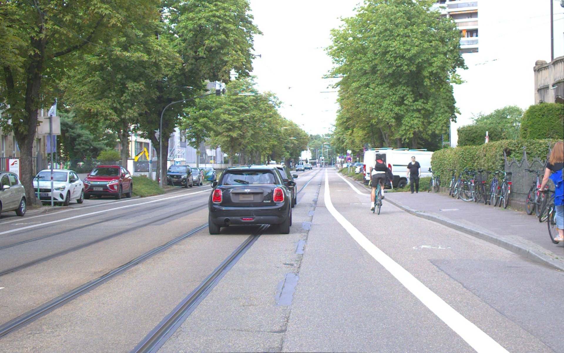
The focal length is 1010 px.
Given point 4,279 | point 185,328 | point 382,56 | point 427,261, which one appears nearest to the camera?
point 185,328

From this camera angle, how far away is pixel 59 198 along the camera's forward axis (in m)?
40.0

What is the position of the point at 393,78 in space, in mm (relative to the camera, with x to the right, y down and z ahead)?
(7221, -5939, 64015)

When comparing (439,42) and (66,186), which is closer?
(66,186)

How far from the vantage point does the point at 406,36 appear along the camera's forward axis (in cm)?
6209

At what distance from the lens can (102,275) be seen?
13.6m

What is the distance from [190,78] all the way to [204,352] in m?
56.9

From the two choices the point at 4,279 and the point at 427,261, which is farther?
the point at 427,261

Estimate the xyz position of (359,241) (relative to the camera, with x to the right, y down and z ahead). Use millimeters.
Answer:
(1498, 1287, 19079)

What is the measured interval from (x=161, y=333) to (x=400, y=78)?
55.3 metres

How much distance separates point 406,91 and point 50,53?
32.9 m

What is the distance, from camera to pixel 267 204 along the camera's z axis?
2013 cm

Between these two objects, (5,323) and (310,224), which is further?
(310,224)

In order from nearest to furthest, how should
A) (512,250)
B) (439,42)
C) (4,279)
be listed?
(4,279), (512,250), (439,42)

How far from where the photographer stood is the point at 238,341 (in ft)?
28.1

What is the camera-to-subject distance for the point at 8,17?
32.3m

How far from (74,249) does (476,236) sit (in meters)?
7.98

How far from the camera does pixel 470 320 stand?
975 cm

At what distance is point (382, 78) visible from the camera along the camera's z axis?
66.5 metres

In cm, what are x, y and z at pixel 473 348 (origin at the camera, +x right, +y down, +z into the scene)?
(157, 142, 819)

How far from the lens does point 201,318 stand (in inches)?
381

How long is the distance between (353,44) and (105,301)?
69323mm

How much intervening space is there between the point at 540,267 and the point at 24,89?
84.4 ft
